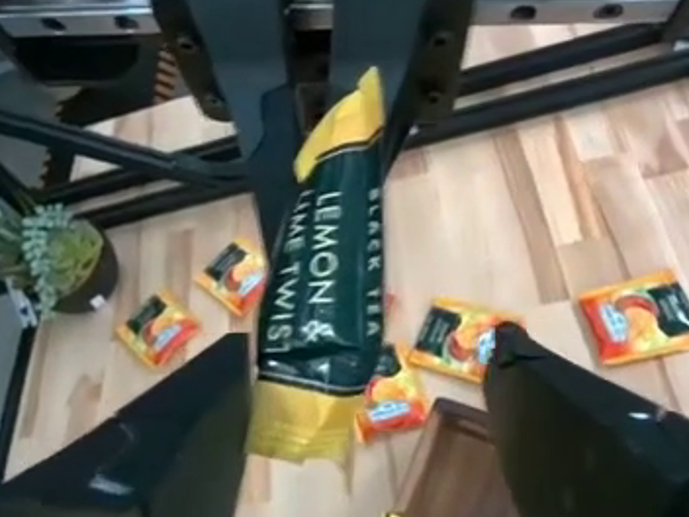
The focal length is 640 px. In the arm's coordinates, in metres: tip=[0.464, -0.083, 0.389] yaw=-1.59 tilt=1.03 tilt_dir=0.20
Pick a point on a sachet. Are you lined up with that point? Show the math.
Sachet: at (314, 292)
Spot straight below the gripper: (380, 365)
Offset right in the image ≈ -0.010 m
Offset up in the image ≈ 0.013 m
Image right, in the arm's axes = (cos(yaw), sin(yaw)) = (cos(-1.59), sin(-1.59)) = (-0.019, -1.000)
Image up, in the arm's axes = (-sin(yaw), cos(yaw)) = (1.000, -0.019)
Move = offset right × image right + offset up × image up = -0.010 × (-0.019, -1.000) + 0.013 × (1.000, -0.019) = (0.013, 0.010) m
New position = tip + move = (0.464, -0.083) + (0.013, 0.010) = (0.477, -0.073) m
Distance to move = √(0.013² + 0.010²) = 0.016 m
Lined up (within 0.02 m)? 0.016 < 0.02, so yes
